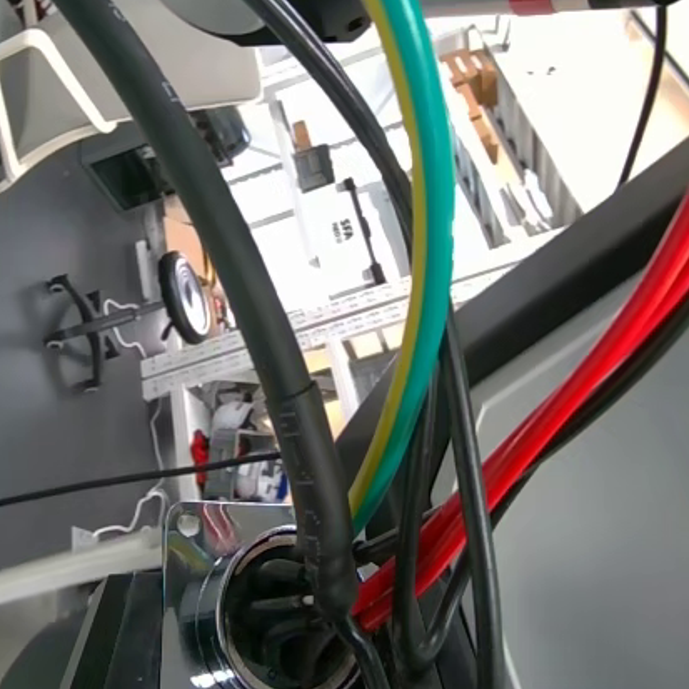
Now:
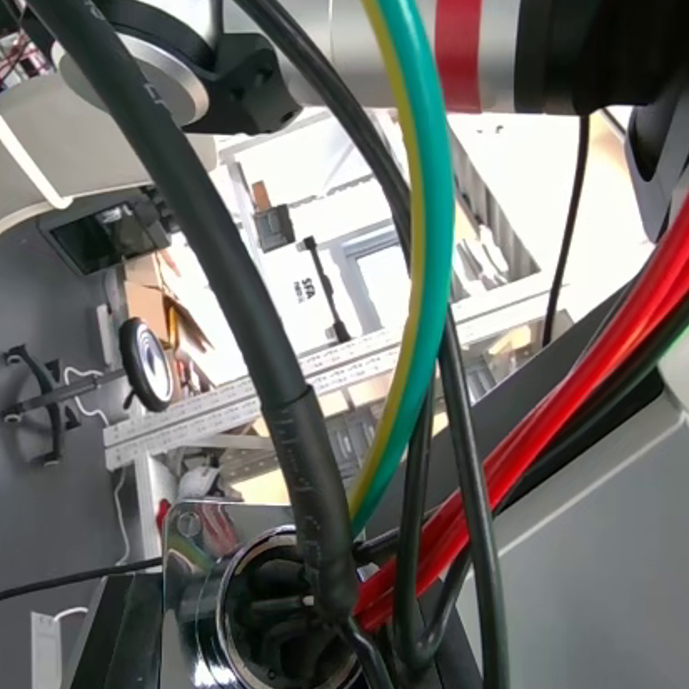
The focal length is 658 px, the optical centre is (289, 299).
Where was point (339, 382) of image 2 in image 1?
[374, 323]
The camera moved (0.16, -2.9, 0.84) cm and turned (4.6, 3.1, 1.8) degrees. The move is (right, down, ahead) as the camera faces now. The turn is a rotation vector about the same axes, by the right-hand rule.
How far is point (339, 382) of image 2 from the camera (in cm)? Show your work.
Match in image 1: (374, 323)
Lens distortion: small
Without the rotation = (374, 323) rotated by (-4.6, -3.1, -1.8) degrees = (340, 374)
Disparity in y = 374 - 382 = -8 px, too small to triangulate
Depth by eye: about 226.5 cm
